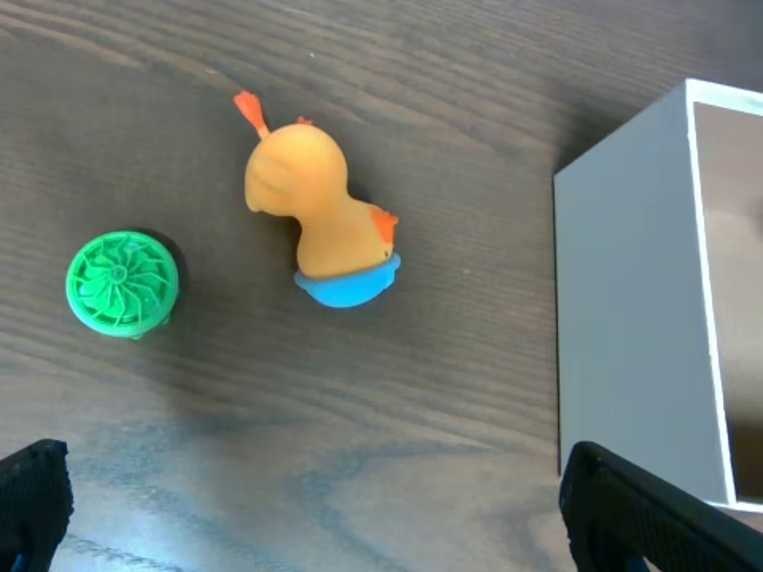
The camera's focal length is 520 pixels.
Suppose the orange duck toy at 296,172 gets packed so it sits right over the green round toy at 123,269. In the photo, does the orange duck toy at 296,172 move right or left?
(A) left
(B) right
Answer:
A
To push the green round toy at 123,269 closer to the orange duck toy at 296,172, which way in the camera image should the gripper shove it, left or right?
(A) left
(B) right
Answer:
B
